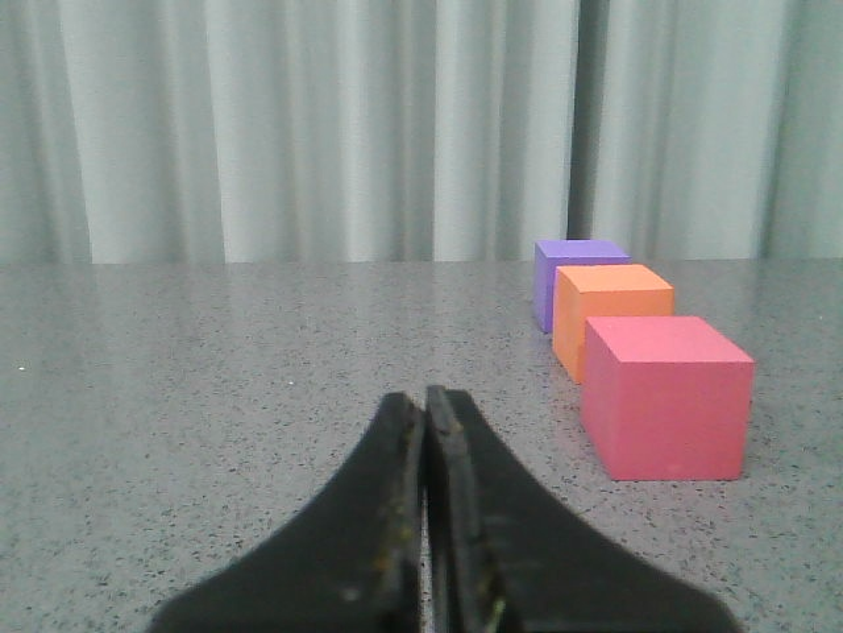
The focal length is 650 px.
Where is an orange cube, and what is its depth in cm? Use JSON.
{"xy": [627, 289], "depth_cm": 39.2}
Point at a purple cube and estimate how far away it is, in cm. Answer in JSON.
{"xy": [555, 253], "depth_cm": 48.7}
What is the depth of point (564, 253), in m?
0.487
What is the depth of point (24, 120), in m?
0.669
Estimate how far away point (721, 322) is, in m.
0.515
